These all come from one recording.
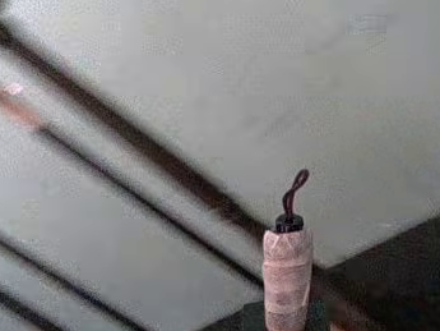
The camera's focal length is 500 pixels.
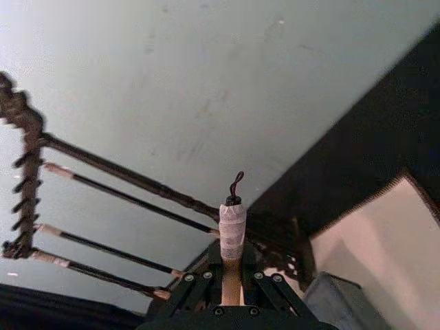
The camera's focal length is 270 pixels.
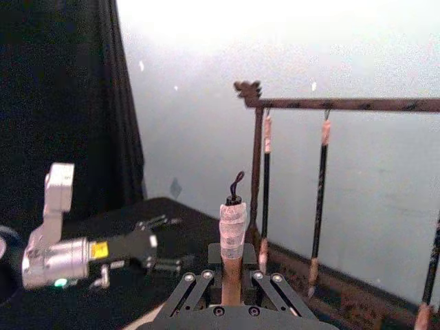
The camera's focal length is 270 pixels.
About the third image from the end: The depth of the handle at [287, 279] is 14.7 centimeters.
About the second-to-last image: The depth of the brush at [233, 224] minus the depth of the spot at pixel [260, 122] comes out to -27.7 centimeters.
